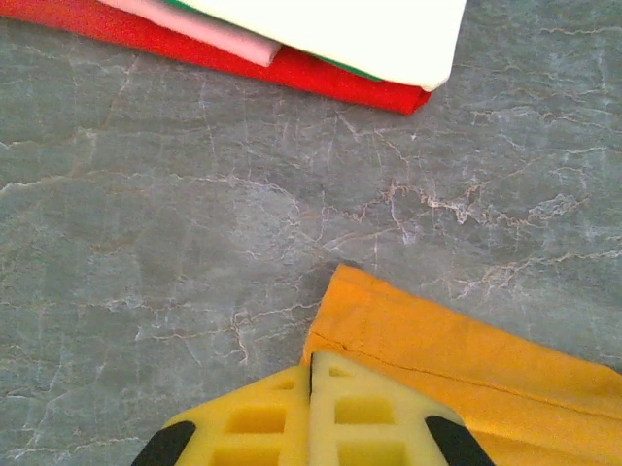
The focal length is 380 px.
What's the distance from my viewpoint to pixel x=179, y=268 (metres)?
0.170 m.
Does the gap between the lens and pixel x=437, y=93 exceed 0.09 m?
Yes.
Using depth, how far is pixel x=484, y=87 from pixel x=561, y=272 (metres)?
0.088 m.
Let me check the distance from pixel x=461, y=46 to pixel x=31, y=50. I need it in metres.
0.209 m.
